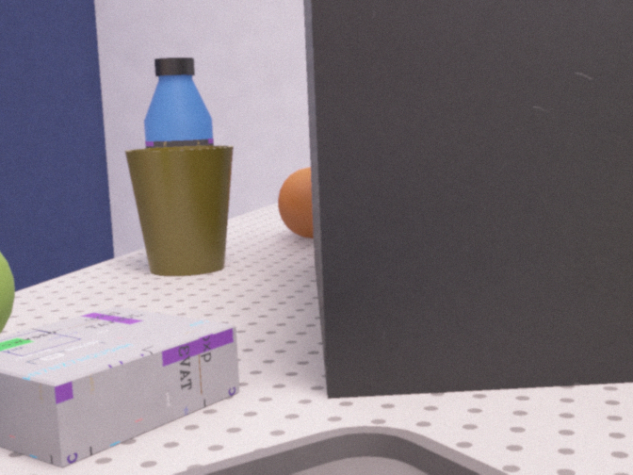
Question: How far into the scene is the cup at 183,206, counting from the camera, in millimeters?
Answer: Roughly 572 mm

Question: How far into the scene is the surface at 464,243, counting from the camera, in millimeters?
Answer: Roughly 315 mm

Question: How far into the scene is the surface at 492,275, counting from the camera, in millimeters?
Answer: Roughly 317 mm

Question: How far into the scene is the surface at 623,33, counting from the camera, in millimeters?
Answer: Roughly 305 mm

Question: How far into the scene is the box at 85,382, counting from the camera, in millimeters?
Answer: Roughly 274 mm

